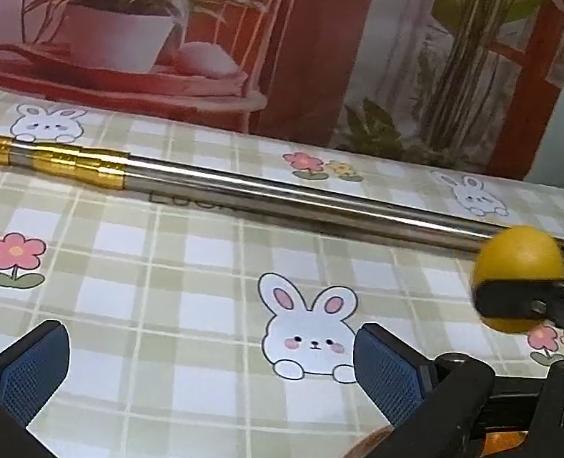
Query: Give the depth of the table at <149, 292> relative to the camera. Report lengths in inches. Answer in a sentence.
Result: The distance between the lens and the table at <149, 292> is 13.5 inches.
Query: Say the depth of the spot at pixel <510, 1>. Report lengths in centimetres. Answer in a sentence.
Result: The range from the camera to the spot at pixel <510, 1> is 70.3 centimetres.
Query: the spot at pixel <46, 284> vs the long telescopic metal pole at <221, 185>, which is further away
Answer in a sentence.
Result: Comparing how far the spot at pixel <46, 284> and the long telescopic metal pole at <221, 185> are from the camera, the farther is the long telescopic metal pole at <221, 185>.
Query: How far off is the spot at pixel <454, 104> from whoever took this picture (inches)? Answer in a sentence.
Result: In this image, the depth of the spot at pixel <454, 104> is roughly 31.3 inches.
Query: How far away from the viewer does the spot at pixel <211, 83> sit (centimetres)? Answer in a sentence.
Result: The spot at pixel <211, 83> has a depth from the camera of 71.3 centimetres.
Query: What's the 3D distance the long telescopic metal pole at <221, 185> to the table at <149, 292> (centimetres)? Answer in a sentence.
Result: The real-world distance between the long telescopic metal pole at <221, 185> and the table at <149, 292> is approximately 12.1 centimetres.
